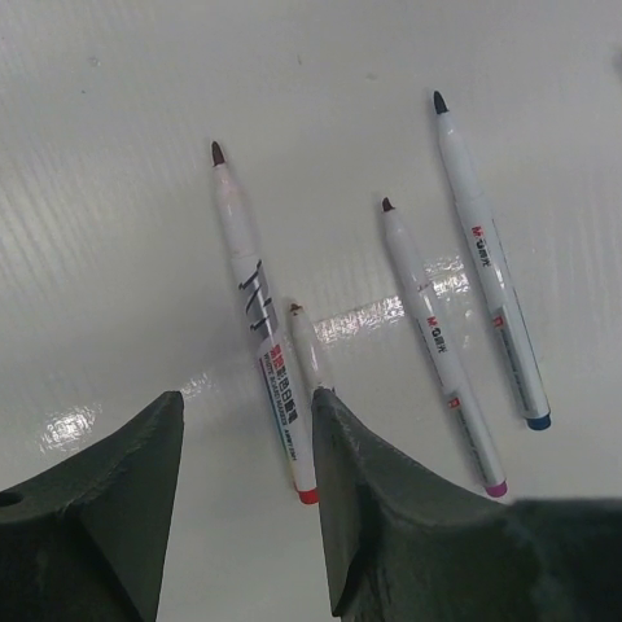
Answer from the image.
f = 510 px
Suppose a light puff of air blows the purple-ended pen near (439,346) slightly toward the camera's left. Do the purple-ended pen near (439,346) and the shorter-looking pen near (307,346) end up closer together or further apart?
closer together
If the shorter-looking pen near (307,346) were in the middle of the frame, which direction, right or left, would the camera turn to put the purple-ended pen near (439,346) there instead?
right
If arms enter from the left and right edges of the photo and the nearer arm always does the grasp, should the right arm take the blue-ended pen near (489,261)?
yes
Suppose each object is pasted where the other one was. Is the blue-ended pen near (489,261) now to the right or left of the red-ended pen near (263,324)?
left
